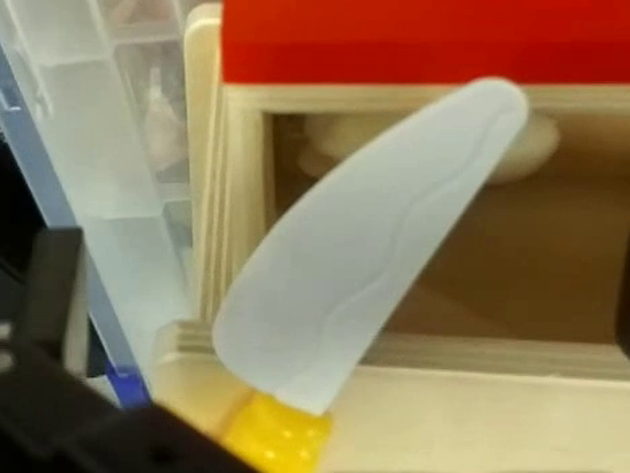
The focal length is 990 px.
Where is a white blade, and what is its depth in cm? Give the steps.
Location: (341, 256)
Edges: (314, 187), (424, 264)
Size in pixels = √((424 − 314)² + (264 − 187)²) = 134 px
Real size ≈ 2.2 cm
Distance from the camera = focal length × real size ÷ size in pixels = 990 × 2.2 ÷ 134 = 16.3 cm
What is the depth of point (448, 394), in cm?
18.7
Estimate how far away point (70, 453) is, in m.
0.094
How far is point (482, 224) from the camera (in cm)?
26.2
